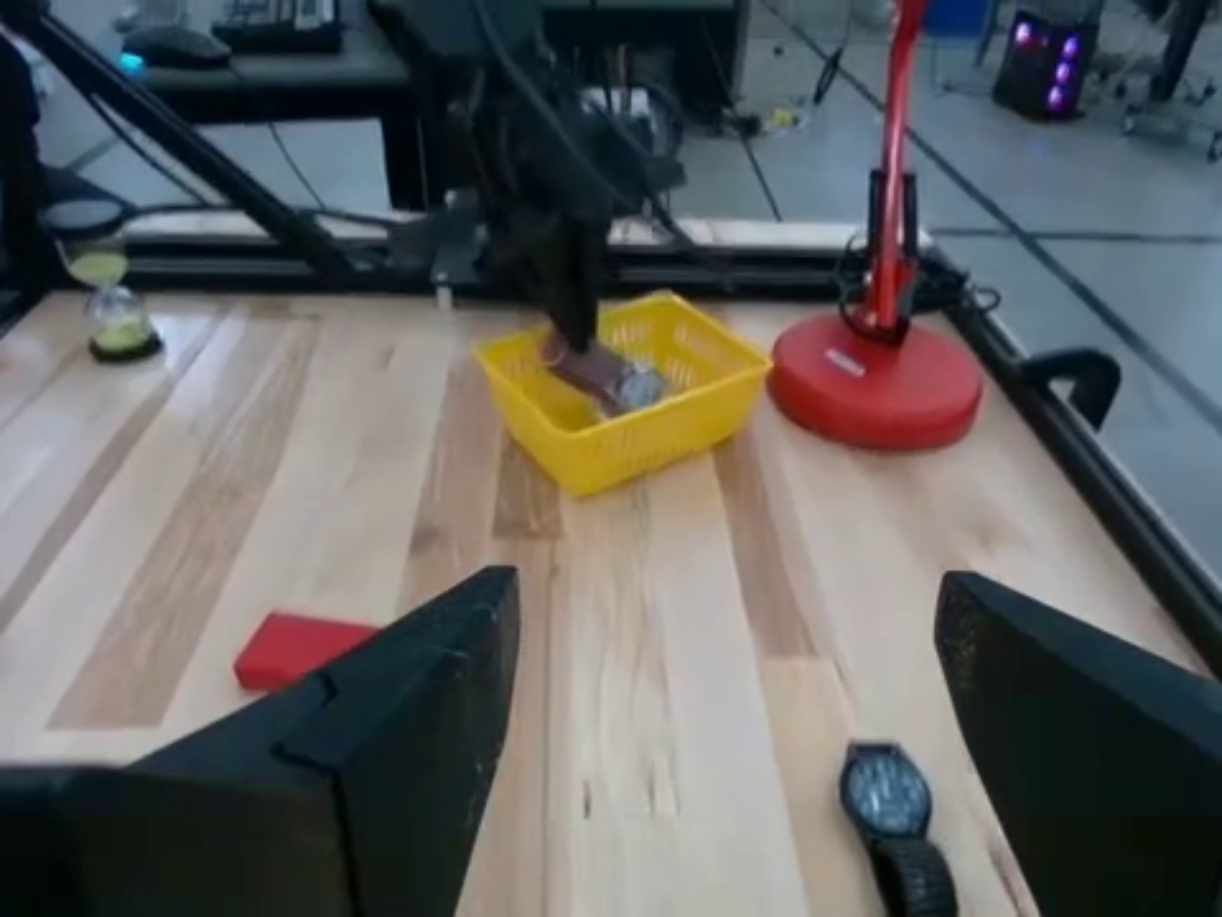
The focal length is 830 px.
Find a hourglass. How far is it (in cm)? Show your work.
Position in the image: (82, 220)
Edges: (83, 203), (123, 363)
Size in the image = sqrt((123 - 83)^2 + (363 - 203)^2) = 165 px
Real size: about 10.7 cm
Depth = focal length * real size / size in the image = 830 * 10.7 / 165 = 53.8 cm
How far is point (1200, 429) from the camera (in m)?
2.171
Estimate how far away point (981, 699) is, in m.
0.094
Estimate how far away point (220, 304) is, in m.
0.647
